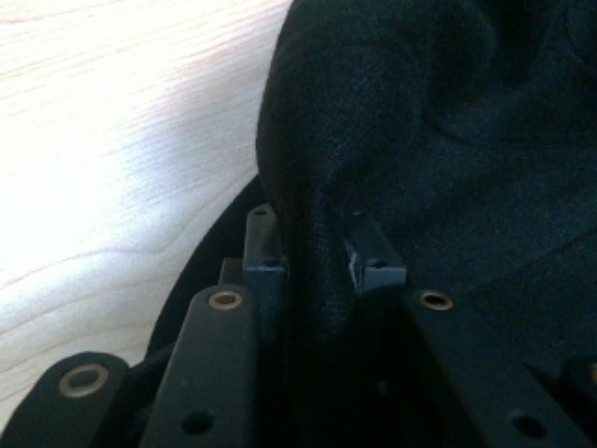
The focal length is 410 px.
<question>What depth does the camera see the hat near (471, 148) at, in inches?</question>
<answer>6.7</answer>
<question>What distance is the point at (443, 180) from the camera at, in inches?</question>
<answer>6.4</answer>
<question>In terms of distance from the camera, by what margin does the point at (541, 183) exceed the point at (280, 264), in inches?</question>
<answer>3.5</answer>
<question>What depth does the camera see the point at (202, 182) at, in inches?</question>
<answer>5.8</answer>
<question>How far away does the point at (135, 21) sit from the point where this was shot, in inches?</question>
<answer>6.2</answer>
